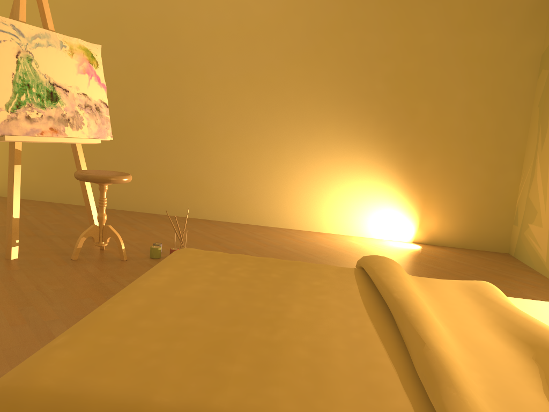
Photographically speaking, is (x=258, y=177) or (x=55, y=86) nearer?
(x=55, y=86)

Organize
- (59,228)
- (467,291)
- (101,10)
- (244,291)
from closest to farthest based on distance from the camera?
(244,291), (467,291), (59,228), (101,10)

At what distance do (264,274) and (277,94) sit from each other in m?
3.19

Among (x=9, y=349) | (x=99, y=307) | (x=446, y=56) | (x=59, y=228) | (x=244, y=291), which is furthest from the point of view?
(x=446, y=56)

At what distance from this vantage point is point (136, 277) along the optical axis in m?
2.77

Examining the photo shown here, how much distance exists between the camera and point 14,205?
291cm

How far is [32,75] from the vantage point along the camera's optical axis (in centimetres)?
302

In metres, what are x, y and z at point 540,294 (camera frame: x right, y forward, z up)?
(1.79, 3.20, -0.59)

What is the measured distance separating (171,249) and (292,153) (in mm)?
1773

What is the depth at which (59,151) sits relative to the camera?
15.8ft

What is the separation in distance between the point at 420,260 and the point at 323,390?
316cm

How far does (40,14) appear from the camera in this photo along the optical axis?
126 inches

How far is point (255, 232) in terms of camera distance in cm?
436

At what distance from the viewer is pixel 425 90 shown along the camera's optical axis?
435cm

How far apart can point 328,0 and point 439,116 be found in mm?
1467

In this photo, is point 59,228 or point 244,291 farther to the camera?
point 59,228

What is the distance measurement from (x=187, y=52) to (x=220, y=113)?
65cm

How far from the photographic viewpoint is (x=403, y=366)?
1020 millimetres

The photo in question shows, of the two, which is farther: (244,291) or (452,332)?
(244,291)

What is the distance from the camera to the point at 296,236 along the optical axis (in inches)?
170

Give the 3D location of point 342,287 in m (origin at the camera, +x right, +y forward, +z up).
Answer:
(0.22, 1.53, -0.26)

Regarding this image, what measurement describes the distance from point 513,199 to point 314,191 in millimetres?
1831

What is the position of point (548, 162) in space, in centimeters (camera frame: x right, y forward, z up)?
(222, 386, 35)
